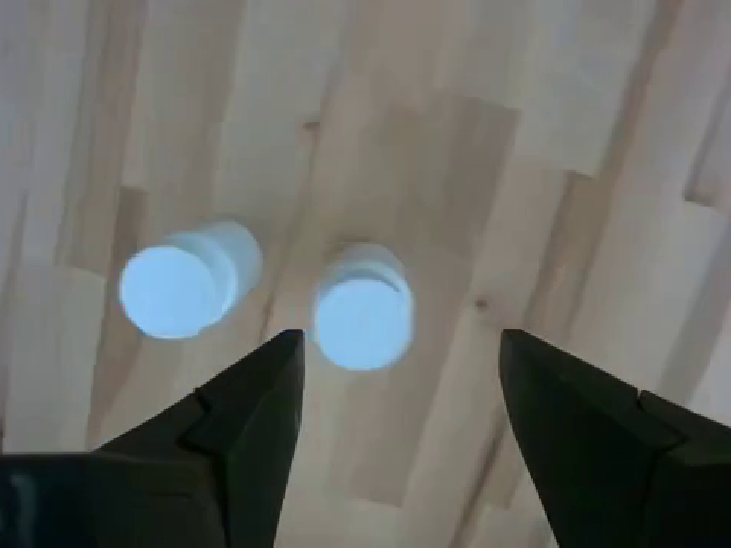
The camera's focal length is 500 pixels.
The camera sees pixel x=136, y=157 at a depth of 9.4 inches.
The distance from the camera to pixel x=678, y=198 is 9.3 inches.
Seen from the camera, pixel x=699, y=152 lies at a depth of 9.1 inches.
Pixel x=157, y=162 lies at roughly 9.4 inches from the camera.
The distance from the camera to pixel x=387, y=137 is 9.2 inches.
